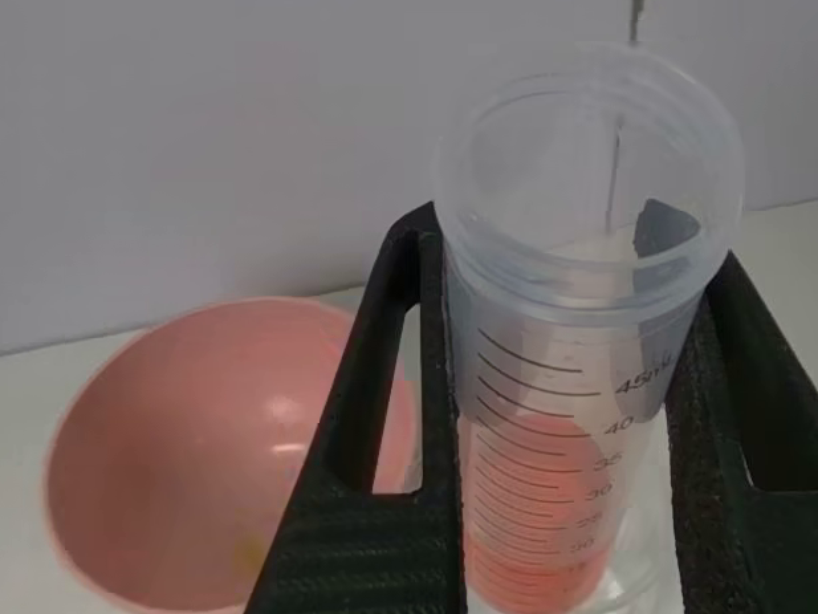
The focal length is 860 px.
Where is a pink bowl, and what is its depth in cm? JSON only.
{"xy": [191, 418], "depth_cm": 40.8}
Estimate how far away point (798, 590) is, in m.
0.068
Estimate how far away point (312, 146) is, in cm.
42.7
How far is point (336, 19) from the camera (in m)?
0.380
